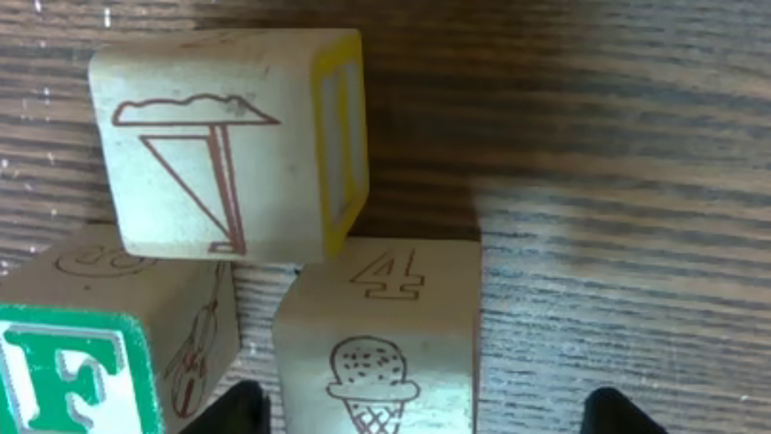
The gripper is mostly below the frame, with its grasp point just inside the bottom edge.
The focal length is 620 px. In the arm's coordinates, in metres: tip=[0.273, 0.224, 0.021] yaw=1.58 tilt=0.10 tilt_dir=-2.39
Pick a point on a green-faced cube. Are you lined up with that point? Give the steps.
Green-faced cube: at (101, 328)
Going straight down, the gripper lands at: (440, 418)
Offset right in the picture ≈ -0.052 m
Offset up in the picture ≈ 0.013 m
Picture right, in the arm's axes = (cos(yaw), sin(yaw)) = (cos(1.58), sin(1.58)) = (-0.009, 1.000)
Picture up, in the arm's axes = (-sin(yaw), cos(yaw)) = (-1.000, -0.009)
Move = offset right × picture right + offset up × picture up = -0.052 × (-0.009, 1.000) + 0.013 × (-1.000, -0.009) = (-0.013, -0.052) m
New position = tip + move = (0.273, 0.224) + (-0.013, -0.052) = (0.260, 0.172) m
Distance to move = √((-0.013)² + (-0.052)²) = 0.054 m
Lined up (within 0.02 m)? 0.054 ≥ 0.02, so no
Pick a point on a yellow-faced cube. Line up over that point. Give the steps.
Yellow-faced cube: at (229, 105)
Going straight down, the gripper lands at: (440, 418)
Offset right in the picture ≈ -0.028 m
Offset up in the picture ≈ 0.048 m
Picture right, in the arm's axes = (cos(yaw), sin(yaw)) = (cos(1.58), sin(1.58)) = (-0.009, 1.000)
Picture up, in the arm's axes = (-sin(yaw), cos(yaw)) = (-1.000, -0.009)
Move = offset right × picture right + offset up × picture up = -0.028 × (-0.009, 1.000) + 0.048 × (-1.000, -0.009) = (-0.048, -0.028) m
New position = tip + move = (0.273, 0.224) + (-0.048, -0.028) = (0.225, 0.196) m
Distance to move = √((-0.048)² + (-0.028)²) = 0.056 m
Lined up already (within 0.02 m)? 0.056 ≥ 0.02, so no
